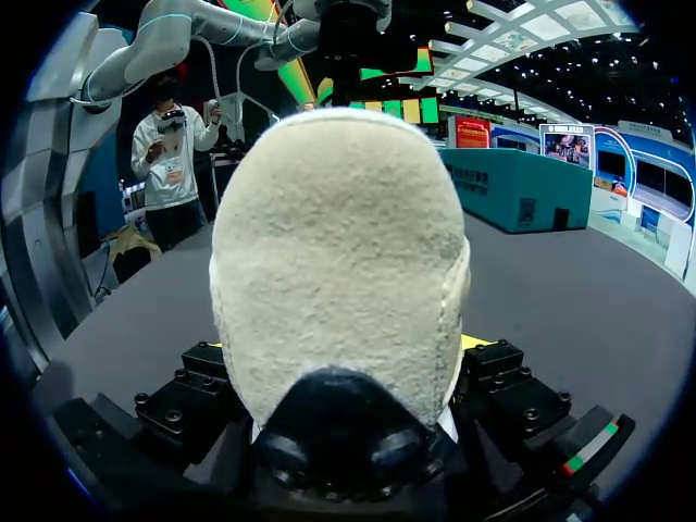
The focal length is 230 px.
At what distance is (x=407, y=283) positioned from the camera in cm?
5.1

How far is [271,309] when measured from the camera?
0.166 feet

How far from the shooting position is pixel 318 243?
0.164ft

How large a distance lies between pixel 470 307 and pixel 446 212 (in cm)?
14.9

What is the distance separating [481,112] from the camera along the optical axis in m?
5.155

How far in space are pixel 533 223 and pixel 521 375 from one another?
379 mm

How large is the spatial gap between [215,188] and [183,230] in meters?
0.785

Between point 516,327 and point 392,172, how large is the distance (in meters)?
0.163

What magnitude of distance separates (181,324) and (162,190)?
1178 mm

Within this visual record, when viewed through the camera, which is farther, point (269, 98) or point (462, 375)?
point (269, 98)

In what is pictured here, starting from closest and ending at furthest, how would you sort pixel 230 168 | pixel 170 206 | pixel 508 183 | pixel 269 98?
1. pixel 508 183
2. pixel 170 206
3. pixel 230 168
4. pixel 269 98

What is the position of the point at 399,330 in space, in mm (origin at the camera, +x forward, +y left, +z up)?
(49, -11, -18)

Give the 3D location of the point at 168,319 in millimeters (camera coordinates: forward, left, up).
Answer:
(160, 176, -66)

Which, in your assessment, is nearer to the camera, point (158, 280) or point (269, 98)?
point (158, 280)

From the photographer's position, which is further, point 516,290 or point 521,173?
point 521,173

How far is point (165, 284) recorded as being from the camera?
0.721 ft

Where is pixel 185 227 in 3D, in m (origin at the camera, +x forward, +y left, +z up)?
(1.066, 0.961, 0.128)

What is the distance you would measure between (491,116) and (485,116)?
0.185 meters

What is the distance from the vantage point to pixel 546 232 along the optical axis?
31.9cm

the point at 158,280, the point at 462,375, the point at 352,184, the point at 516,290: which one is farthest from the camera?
the point at 158,280

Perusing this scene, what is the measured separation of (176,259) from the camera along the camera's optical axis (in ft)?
0.963

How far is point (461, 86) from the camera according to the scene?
4.888 meters

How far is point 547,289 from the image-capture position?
170 millimetres
